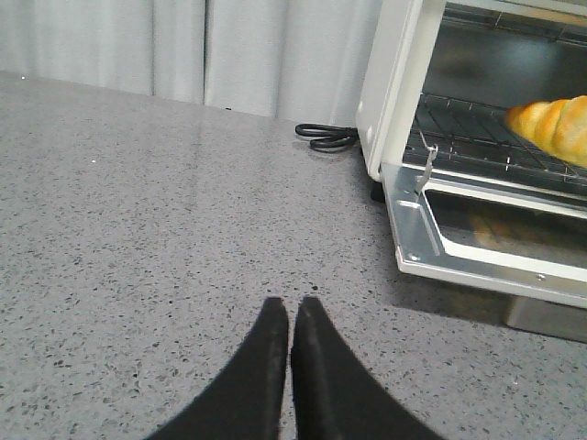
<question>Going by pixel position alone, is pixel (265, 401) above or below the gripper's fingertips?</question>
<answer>Below</answer>
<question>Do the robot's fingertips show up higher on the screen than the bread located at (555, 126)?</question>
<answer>No</answer>
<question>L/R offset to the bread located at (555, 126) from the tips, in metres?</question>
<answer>0.215 m to the right</answer>
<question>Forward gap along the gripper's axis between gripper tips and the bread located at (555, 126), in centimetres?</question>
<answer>Approx. 26.6 cm</answer>
